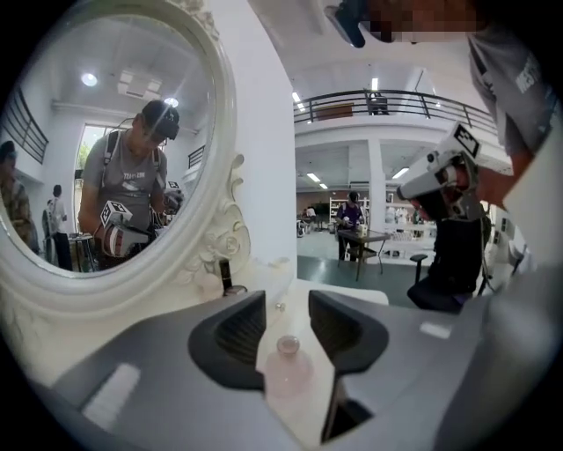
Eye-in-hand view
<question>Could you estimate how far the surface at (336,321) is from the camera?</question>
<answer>6.9 cm</answer>
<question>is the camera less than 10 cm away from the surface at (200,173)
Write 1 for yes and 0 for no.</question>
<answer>0</answer>
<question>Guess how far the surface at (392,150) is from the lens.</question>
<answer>221.6 cm</answer>
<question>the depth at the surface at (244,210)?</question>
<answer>39.2 cm</answer>
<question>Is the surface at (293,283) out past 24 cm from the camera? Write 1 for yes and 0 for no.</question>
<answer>1</answer>
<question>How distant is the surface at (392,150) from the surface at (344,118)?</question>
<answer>129.2 cm</answer>
